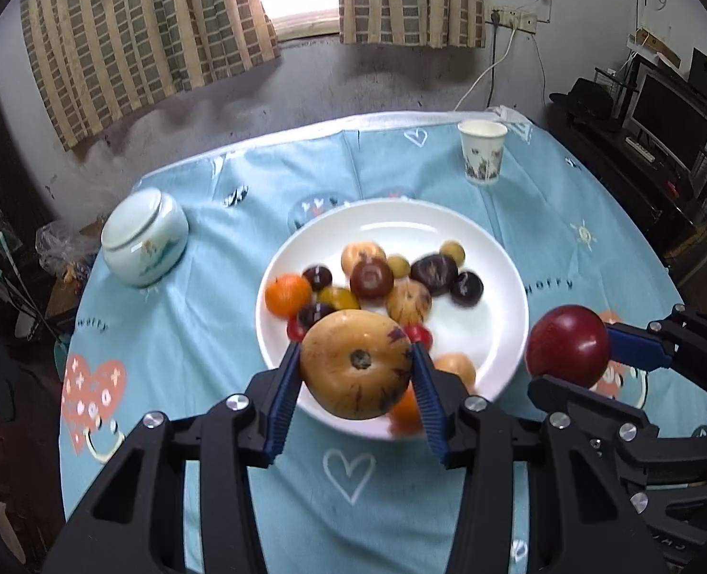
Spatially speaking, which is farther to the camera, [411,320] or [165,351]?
[165,351]

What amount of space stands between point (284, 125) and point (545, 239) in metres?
0.918

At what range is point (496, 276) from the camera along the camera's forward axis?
0.275m

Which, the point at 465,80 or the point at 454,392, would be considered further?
the point at 465,80

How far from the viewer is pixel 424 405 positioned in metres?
0.095

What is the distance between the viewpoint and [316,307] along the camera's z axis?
22.7 centimetres

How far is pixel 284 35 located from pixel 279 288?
85.9 centimetres

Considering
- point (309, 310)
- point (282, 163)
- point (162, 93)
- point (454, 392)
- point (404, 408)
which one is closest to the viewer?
point (454, 392)

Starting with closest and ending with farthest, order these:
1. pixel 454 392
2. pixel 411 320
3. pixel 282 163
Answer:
1. pixel 454 392
2. pixel 411 320
3. pixel 282 163

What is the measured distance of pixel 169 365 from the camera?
0.263 m

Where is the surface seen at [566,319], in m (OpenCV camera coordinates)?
(0.084, 0.014, 0.093)

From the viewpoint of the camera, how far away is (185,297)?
31.0cm

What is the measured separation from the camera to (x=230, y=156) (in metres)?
0.467

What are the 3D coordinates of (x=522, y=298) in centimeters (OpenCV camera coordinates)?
(15.9, 1.3, 24.2)

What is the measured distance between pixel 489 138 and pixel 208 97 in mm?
899

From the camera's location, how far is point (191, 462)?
207 mm

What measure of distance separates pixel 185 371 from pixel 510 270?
1.139 feet

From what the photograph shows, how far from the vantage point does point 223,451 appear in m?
0.059

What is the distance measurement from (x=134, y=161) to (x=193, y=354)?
1.032 m

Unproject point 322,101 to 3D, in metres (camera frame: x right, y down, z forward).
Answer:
(-0.108, -0.633, 0.853)

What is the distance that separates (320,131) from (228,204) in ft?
0.736

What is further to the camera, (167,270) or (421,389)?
(167,270)

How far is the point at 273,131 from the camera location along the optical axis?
90.9cm
